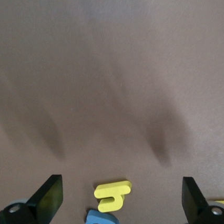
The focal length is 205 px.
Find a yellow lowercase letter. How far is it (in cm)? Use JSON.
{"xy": [112, 195], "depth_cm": 18.1}
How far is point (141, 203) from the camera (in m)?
0.189
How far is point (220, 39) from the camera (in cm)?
15.9
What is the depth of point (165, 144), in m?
0.177
